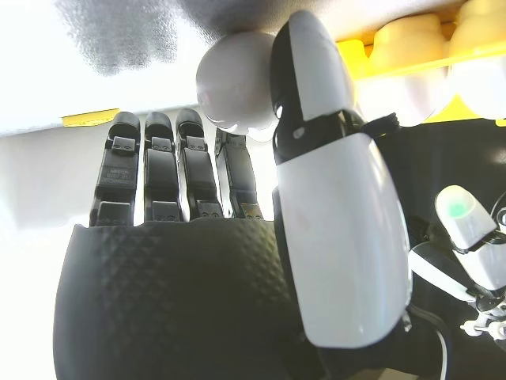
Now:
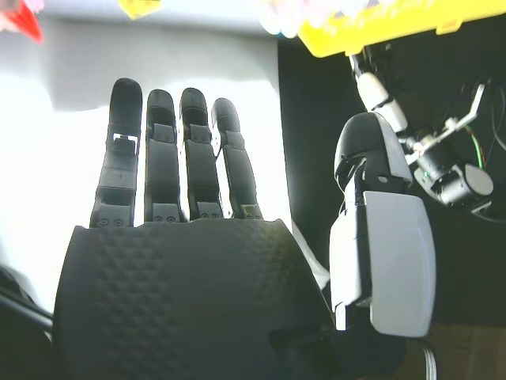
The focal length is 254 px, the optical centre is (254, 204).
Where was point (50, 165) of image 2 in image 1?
[25, 290]
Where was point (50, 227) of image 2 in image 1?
[31, 352]
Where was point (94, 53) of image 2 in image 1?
[62, 158]
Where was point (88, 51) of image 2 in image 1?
[56, 158]
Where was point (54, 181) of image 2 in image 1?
[31, 305]
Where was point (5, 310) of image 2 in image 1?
out of view
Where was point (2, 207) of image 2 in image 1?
out of view
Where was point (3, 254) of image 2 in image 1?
out of view
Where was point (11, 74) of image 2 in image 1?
out of view
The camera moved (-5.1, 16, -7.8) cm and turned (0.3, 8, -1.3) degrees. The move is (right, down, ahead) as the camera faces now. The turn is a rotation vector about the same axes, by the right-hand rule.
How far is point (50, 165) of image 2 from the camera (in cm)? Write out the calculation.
Match in image 1: (25, 290)
Lens distortion: too large to triangulate
Depth by eye ≈ 34.1 cm
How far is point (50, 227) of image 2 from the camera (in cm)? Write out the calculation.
Match in image 1: (31, 352)
Lens distortion: too large to triangulate
Depth by eye ≈ 34.8 cm
